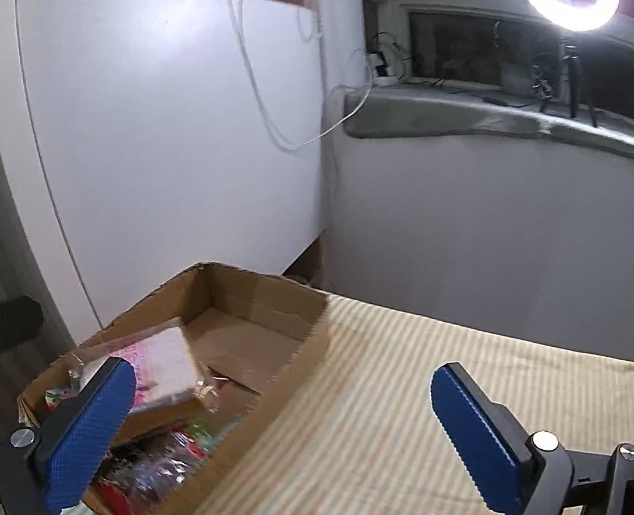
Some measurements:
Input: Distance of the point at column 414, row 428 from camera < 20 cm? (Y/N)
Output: N.
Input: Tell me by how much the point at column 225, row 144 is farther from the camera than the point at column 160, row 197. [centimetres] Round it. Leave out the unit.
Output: 9
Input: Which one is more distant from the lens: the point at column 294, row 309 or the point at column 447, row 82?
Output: point at column 447, row 82
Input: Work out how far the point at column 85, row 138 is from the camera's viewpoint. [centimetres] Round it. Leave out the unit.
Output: 27
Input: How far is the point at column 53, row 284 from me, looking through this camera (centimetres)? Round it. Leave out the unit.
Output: 26
